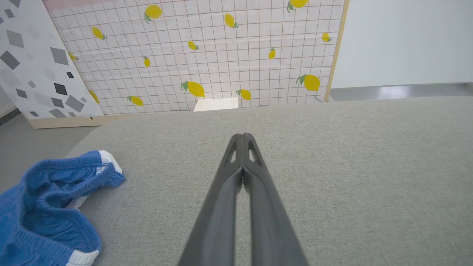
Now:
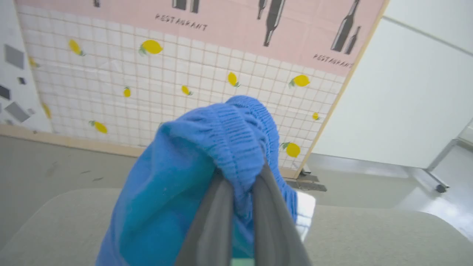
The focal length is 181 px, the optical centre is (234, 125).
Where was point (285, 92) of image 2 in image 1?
[285, 19]
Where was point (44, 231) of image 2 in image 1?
[93, 140]
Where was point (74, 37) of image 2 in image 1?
[94, 24]
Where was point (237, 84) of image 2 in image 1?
[235, 24]
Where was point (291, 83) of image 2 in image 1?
[289, 7]
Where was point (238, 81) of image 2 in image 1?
[236, 21]
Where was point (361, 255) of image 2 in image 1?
[364, 122]
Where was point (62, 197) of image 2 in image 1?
[105, 125]
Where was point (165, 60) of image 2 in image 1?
[167, 20]
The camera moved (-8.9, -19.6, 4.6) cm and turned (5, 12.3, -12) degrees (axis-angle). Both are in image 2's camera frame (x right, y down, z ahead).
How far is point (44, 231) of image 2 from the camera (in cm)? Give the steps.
Same point in image 1: (93, 140)
Lens distortion: too large to triangulate
Depth by eye ≈ 29.2 cm
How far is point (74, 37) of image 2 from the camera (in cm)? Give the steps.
Same point in image 1: (94, 24)
Lens distortion: too large to triangulate
Depth by eye ≈ 62.0 cm
